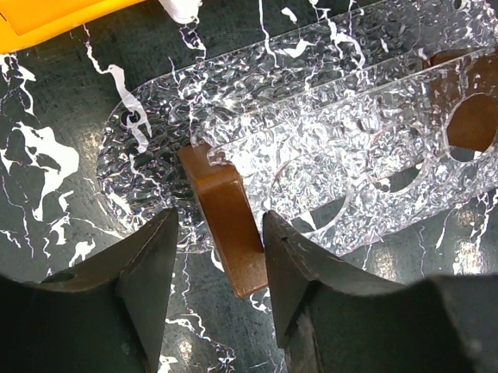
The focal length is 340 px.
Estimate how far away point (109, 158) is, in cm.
20.1
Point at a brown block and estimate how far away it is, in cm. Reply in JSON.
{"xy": [217, 185], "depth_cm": 13.7}
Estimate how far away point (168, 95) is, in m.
0.199
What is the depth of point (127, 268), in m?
0.081
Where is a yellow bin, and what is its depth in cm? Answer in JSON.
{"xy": [14, 6], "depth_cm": 13.7}
